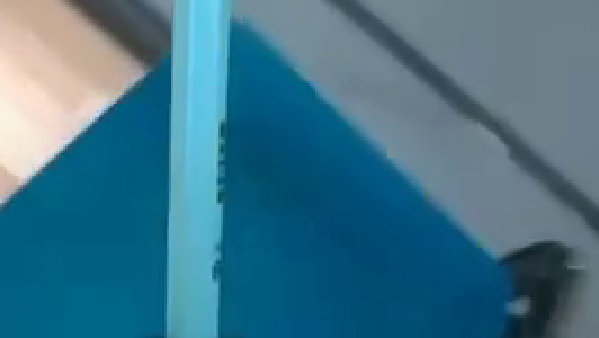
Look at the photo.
Which one is closer up, the blue tray at (318, 303) or the teal pencil at (199, 145)?
the teal pencil

Please report the distance between the lens and point (104, 32).
about 0.381 meters

How far is point (68, 37) from where the picture was taken?
about 0.367 meters

Distance from camera to point (318, 267): does it exceed 0.2 meters? Write 1 for yes and 0 for no.
1

does point (142, 84) exceed 0.16 meters in distance from the camera
Write 1 for yes and 0 for no.
1

Guess how far point (419, 93) is from the lens.
about 1.782 meters

Please give distance of point (559, 19) from the teal pencil at (199, 145).
about 2.225 meters

